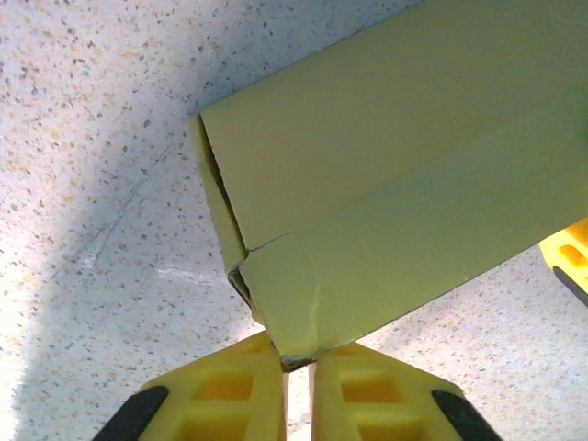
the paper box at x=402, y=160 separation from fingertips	5.9 centimeters.
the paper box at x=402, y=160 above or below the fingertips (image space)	Above.
